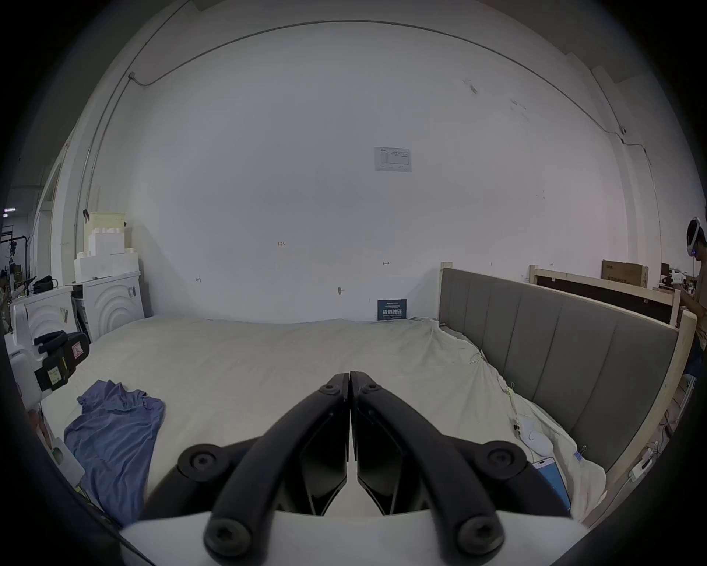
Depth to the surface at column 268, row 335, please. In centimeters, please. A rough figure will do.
95 centimetres
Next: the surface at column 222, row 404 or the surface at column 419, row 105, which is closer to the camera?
the surface at column 222, row 404
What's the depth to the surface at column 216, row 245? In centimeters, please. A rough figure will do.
115 centimetres
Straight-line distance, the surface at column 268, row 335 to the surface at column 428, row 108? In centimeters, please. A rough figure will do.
173 centimetres
